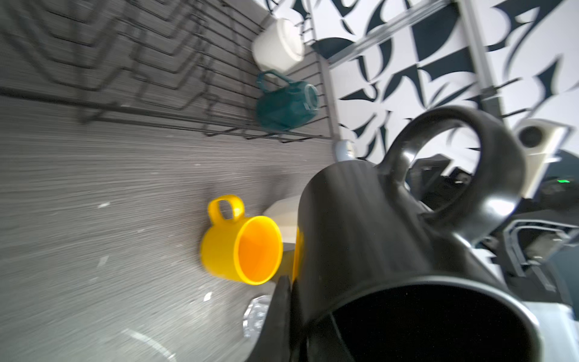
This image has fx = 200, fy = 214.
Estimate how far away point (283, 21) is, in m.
0.401
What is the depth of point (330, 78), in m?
0.828
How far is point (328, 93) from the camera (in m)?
0.778
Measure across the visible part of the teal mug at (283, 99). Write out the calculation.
Actual span ≈ 12.4 cm
Edge pixels: (257, 99), (318, 101)
Span in pixels = √((318 − 257)² + (101 − 99)²) = 61 px
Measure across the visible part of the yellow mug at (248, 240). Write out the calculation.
Actual span ≈ 11.5 cm
Edge pixels: (205, 233), (282, 247)
Span in pixels = √((282 − 205)² + (247 − 233)²) = 78 px
